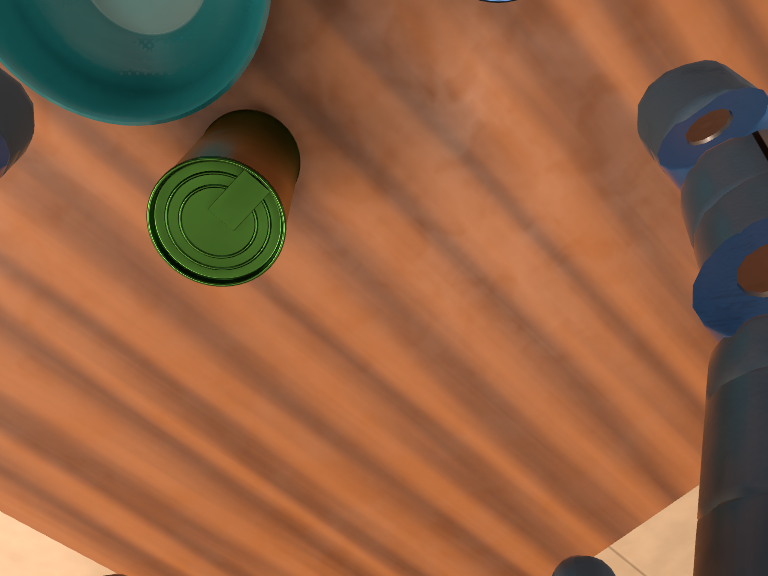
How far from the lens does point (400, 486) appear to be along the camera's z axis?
1.561ft

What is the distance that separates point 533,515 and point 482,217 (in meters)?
0.259

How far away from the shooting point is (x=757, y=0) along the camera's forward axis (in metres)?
0.340

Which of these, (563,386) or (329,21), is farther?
(563,386)

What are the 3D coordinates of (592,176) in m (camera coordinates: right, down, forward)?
(0.126, -0.068, 0.378)

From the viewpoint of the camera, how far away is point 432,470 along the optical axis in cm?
47.1

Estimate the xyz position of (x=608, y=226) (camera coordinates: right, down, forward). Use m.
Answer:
(0.141, -0.039, 0.393)

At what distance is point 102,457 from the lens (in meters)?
0.446

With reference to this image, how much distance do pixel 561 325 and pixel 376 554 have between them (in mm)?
243

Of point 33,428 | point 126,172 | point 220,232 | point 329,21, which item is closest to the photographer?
point 220,232

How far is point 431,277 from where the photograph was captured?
0.400m

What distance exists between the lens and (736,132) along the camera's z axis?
0.084 meters

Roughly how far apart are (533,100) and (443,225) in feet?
0.292

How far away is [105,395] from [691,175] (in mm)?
419

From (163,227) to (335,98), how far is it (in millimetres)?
134

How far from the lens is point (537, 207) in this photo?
0.384 meters

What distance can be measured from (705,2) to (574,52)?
0.074 meters

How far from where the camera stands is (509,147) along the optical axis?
0.367 metres

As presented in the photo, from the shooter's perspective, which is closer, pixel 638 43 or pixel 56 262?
pixel 638 43

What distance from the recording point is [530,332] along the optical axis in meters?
0.423

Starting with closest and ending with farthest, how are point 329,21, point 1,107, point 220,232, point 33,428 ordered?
point 1,107, point 220,232, point 329,21, point 33,428

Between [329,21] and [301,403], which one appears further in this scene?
[301,403]

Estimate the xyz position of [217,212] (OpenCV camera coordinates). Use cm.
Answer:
(-7.0, -3.2, 26.1)
